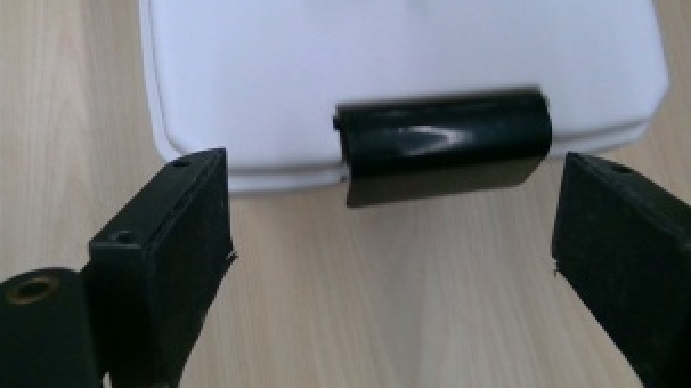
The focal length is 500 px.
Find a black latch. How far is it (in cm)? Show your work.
Location: (466, 144)
Opposite edges: (345, 158), (550, 129)
Span in the image = sqrt((550 - 345)**2 + (158 - 129)**2) = 207 px
Real span ~ 6.8 cm
Distance from the camera = focal length * real span / span in the image = 500 * 6.8 / 207 = 16.4 cm
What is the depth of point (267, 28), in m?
0.153
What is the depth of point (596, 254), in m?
0.087
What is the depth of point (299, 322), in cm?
27.8
